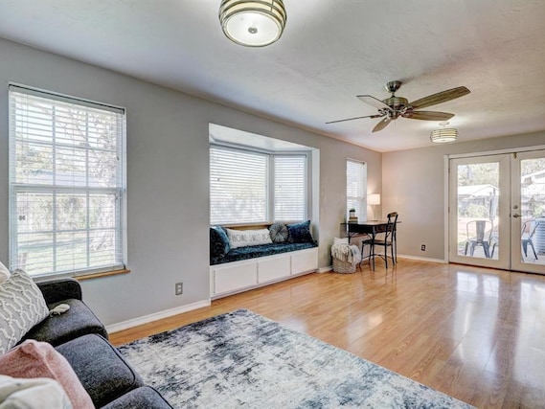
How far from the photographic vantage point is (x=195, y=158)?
3.22 meters

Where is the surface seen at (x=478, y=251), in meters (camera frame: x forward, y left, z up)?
(5.26, -3.84, -0.87)

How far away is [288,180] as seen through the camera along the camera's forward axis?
16.6 ft

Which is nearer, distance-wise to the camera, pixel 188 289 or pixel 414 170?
pixel 188 289

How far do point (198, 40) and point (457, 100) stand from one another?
290cm

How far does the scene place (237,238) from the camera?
4.17 meters

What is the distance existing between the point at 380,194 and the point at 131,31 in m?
5.74

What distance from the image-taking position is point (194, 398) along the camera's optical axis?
171 cm

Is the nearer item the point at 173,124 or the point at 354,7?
the point at 354,7

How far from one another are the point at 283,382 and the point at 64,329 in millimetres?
1328

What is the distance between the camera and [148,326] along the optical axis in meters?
2.75

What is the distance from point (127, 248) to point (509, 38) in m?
3.56

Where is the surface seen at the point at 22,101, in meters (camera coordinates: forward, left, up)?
(2.24, 1.95, 0.81)

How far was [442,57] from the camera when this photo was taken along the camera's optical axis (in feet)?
7.66

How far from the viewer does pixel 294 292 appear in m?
3.80

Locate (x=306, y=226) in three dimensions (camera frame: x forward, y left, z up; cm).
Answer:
(482, -57, -37)

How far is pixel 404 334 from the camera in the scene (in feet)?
8.34

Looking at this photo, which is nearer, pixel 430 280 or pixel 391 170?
pixel 430 280

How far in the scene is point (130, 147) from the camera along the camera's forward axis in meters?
2.72

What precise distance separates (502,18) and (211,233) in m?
3.33

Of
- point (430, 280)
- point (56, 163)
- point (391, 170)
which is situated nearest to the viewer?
point (56, 163)

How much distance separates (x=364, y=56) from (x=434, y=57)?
1.92ft

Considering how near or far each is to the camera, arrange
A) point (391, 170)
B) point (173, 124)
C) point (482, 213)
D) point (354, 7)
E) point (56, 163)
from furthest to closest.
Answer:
point (391, 170) → point (482, 213) → point (173, 124) → point (56, 163) → point (354, 7)
